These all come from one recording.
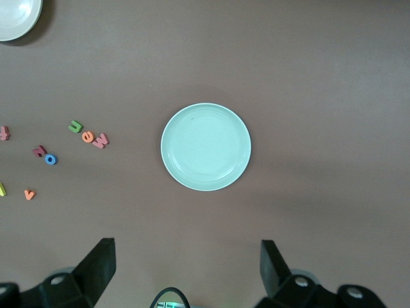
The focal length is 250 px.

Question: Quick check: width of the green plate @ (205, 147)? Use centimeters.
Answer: 20.0 centimeters.

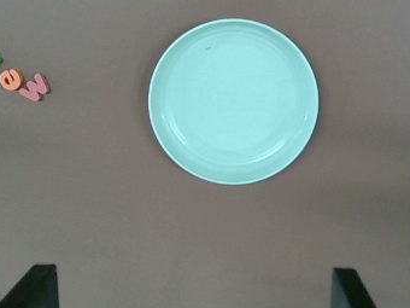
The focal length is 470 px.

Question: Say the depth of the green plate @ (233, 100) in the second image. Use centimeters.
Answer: 56.6 centimeters.

